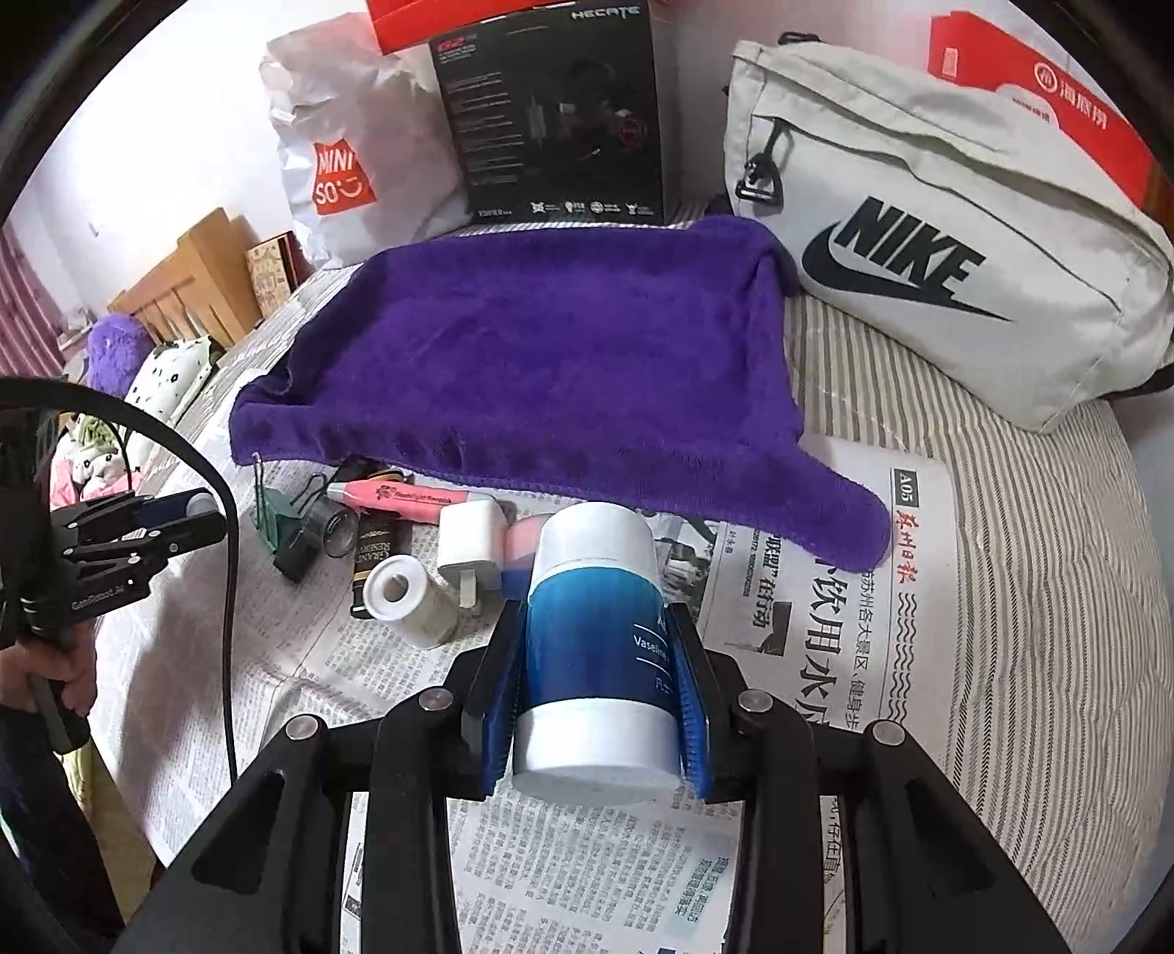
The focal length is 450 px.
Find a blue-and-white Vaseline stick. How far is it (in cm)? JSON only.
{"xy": [596, 713], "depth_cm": 7.9}
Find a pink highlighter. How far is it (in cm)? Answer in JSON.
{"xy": [422, 505], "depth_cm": 19.5}
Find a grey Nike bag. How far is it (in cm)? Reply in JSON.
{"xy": [923, 203], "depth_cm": 16.8}
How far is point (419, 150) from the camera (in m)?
0.32
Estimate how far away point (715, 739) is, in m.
0.07
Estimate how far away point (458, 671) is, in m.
0.09
